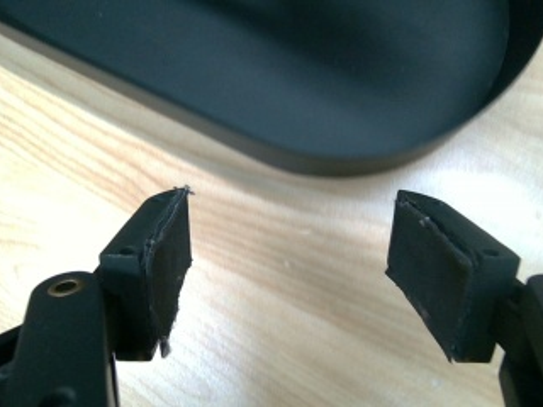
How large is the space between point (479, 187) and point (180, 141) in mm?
129

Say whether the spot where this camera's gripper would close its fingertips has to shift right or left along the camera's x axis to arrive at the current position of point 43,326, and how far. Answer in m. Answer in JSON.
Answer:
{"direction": "left", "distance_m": 0.042}

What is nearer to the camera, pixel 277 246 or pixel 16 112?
pixel 277 246

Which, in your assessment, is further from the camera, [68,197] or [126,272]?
[68,197]

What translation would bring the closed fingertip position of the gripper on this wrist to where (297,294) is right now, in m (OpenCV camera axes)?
(0.005, 0.028, 0.038)

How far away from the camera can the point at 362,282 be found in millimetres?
149

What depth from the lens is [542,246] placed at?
0.479 ft

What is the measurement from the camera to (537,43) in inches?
5.87

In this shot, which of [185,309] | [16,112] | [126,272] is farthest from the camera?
[16,112]

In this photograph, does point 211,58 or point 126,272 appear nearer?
point 126,272

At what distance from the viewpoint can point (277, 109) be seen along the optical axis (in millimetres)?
163

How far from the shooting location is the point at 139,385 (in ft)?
0.49

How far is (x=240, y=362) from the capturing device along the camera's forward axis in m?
0.15

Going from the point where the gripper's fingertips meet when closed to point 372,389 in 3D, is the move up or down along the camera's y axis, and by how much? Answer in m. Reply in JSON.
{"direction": "down", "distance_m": 0.063}

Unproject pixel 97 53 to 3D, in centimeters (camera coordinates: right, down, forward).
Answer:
(-8.5, -7.3, 17.6)

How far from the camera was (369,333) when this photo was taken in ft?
0.48

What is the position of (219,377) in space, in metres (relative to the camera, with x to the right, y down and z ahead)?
(-0.021, 0.070, 0.146)

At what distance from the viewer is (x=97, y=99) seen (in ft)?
0.57

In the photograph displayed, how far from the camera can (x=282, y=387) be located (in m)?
0.14

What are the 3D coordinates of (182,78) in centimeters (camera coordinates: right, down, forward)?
(-4.2, -5.8, 17.0)

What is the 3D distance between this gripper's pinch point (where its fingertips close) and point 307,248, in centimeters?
4.3

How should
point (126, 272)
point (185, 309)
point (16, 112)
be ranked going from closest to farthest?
point (126, 272)
point (185, 309)
point (16, 112)

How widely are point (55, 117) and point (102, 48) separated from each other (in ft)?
0.14

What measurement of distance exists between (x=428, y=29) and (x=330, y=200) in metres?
0.09

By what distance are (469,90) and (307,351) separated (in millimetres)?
128

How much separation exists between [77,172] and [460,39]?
0.599 feet

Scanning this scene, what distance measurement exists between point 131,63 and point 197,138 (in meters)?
0.05
